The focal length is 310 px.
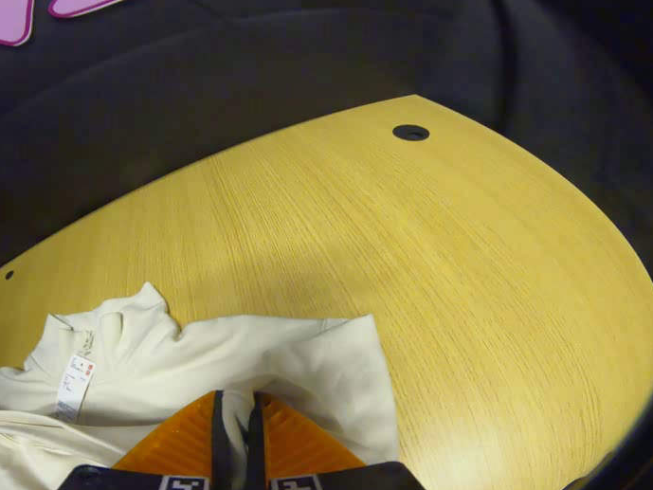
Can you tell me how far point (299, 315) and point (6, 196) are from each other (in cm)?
50.7

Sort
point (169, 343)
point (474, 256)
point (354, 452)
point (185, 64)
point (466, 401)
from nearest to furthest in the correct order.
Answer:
1. point (354, 452)
2. point (466, 401)
3. point (169, 343)
4. point (474, 256)
5. point (185, 64)

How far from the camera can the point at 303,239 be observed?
312 millimetres

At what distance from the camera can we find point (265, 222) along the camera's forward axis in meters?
0.337

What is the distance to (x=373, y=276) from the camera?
0.270m

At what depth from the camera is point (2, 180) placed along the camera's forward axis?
25.4 cm

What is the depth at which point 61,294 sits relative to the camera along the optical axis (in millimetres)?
293

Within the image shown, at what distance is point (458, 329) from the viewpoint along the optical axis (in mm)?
224

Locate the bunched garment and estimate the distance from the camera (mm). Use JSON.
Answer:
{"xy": [188, 362], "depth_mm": 208}

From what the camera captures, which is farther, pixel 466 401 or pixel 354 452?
pixel 466 401

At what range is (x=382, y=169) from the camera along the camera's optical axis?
380 millimetres

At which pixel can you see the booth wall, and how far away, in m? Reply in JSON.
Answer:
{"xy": [188, 106], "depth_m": 0.363}

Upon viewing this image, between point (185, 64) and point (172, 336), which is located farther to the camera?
point (185, 64)

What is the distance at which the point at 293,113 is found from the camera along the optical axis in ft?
1.554

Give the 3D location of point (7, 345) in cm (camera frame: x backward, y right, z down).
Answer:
(-22.9, -44.6, 16.6)

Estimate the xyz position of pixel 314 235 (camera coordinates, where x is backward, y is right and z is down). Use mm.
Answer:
(-314, -12, -11)

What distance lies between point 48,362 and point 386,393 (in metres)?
0.342

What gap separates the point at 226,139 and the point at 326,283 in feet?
1.100

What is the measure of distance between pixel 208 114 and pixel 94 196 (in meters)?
0.251
